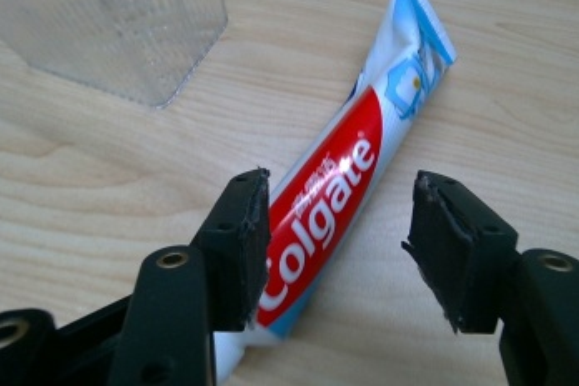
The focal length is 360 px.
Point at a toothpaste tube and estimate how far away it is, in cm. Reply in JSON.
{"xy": [321, 193], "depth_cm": 13.0}
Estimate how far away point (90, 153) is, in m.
0.185
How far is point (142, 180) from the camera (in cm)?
17.8
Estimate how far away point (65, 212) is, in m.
0.172
